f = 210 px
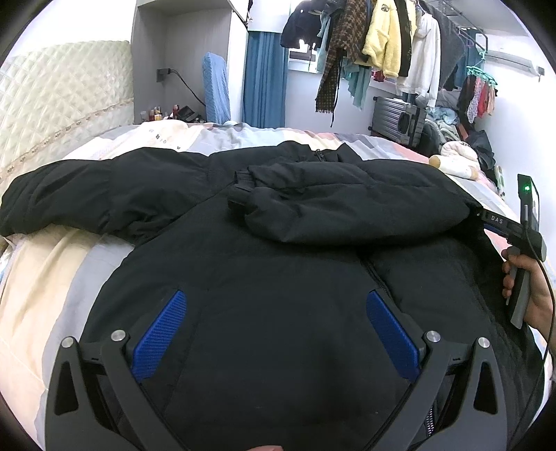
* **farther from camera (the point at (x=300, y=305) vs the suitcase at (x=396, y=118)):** The suitcase at (x=396, y=118)
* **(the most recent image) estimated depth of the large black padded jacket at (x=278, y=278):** 7 inches
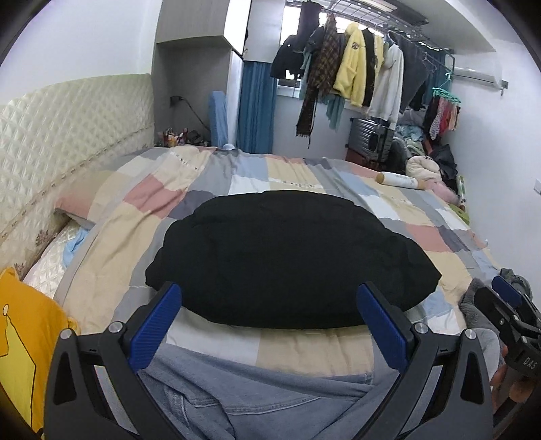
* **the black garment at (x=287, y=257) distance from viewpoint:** 13 inches
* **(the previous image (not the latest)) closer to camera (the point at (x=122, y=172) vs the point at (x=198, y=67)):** The point at (x=122, y=172)
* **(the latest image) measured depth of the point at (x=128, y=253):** 17 inches
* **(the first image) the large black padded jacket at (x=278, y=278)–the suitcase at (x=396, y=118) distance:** 79 inches
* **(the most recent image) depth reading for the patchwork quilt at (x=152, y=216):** 22 inches
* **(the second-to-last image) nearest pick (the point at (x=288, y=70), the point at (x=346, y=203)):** The point at (x=346, y=203)
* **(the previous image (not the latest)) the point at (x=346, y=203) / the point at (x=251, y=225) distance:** 4 inches
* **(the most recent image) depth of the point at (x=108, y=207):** 19 inches
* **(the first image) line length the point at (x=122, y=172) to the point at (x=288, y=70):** 79 inches
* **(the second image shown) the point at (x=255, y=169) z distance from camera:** 36 inches
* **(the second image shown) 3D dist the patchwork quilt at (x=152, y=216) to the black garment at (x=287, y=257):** 17 inches
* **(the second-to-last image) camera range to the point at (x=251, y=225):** 9 inches
